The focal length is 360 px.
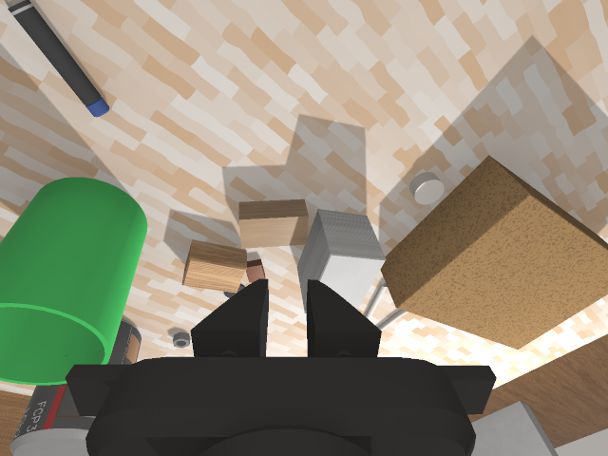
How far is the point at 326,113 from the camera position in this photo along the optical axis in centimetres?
24.6

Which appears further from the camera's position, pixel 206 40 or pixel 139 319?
pixel 139 319

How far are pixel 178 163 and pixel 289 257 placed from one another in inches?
5.14

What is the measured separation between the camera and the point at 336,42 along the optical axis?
0.217m

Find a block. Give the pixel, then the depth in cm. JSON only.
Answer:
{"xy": [273, 223], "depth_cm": 27.3}

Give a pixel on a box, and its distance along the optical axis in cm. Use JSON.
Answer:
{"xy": [341, 256], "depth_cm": 26.0}

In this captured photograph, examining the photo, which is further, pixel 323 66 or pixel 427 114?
pixel 427 114

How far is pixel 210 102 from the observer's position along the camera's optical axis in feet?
0.754

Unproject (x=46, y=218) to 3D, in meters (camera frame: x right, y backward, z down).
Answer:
(-0.155, -0.215, -0.005)

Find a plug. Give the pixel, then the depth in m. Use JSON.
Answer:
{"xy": [255, 270], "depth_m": 0.324}

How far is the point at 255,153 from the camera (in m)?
0.258

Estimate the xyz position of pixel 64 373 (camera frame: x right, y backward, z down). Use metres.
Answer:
(-0.147, -0.220, 0.090)

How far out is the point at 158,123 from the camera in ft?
0.767

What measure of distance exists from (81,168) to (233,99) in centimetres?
11.7

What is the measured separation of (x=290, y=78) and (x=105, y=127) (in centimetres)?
12.3

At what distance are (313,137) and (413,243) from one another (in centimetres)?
13.7

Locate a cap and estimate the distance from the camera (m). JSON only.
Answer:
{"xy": [427, 188], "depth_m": 0.285}

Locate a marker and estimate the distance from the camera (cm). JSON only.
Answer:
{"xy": [57, 55], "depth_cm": 19.2}

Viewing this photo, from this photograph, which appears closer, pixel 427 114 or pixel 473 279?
pixel 427 114

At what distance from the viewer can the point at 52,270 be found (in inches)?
7.45

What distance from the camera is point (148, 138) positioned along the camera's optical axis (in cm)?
24.0

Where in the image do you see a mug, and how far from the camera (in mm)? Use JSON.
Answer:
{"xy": [66, 276], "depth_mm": 191}

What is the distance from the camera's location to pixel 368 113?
0.250 m
